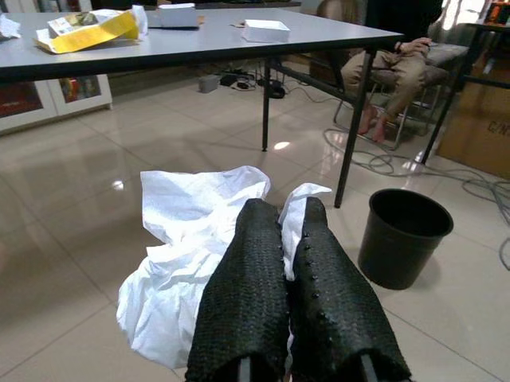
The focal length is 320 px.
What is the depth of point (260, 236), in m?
0.067
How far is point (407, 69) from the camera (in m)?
1.602
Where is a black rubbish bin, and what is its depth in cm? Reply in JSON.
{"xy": [390, 259], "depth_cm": 94.1}
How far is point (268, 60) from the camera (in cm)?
143.6
